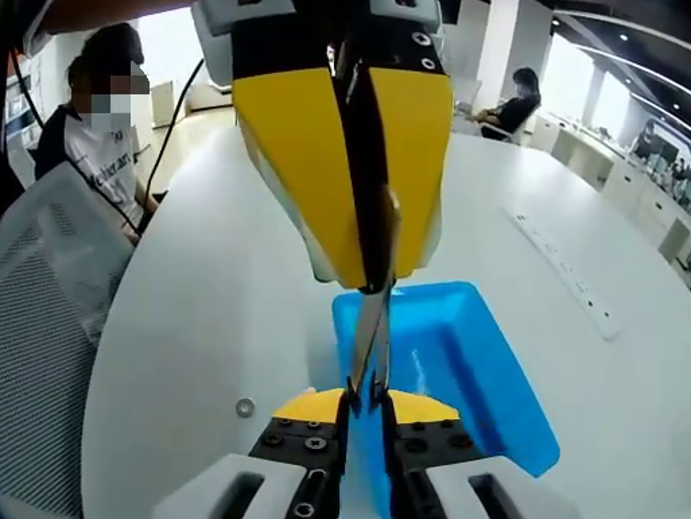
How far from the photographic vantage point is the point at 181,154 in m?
2.43

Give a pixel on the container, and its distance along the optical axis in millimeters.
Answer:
(476,365), 209 millimeters

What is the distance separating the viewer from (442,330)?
24.5cm

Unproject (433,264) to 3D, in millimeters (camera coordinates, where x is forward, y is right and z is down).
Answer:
(319, 101, 6)

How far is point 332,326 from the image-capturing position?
0.813ft

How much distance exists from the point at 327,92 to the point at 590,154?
135.93 inches

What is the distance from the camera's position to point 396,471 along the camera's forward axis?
6.1cm

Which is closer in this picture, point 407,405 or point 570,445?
point 407,405

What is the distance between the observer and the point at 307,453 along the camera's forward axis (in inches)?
2.51

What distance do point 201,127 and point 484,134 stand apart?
3.30 metres

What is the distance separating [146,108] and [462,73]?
4.28m

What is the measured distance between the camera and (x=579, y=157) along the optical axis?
214.4 centimetres

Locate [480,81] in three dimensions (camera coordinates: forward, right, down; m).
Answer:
(2.798, 1.649, -2.275)

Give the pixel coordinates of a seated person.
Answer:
(96,123)

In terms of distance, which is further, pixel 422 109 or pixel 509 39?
pixel 509 39

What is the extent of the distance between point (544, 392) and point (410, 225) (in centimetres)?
25.7

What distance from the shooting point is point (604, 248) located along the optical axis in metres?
0.40

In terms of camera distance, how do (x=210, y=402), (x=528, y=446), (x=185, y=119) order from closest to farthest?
(x=528, y=446), (x=210, y=402), (x=185, y=119)

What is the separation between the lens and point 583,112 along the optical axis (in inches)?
114.50
